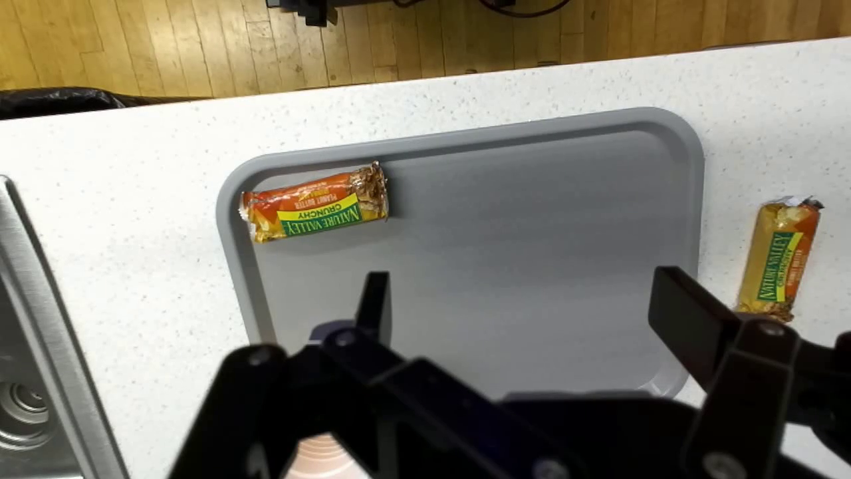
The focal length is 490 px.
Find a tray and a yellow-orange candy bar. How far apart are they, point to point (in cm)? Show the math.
Tray: at (545, 207), depth: about 43.1 cm
Yellow-orange candy bar: at (787, 220), depth: about 42.2 cm
Gap in the image plane: about 20.8 cm
Depth gap = 43.1 - 42.2 = 0.9 cm
Distance = sqrt(gap in the image plane^2 + depth gap^2) = sqrt(20.8^2 + 0.9^2) = 20.8 cm
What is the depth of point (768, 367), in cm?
9.2
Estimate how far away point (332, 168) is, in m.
0.412
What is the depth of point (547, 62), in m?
1.254
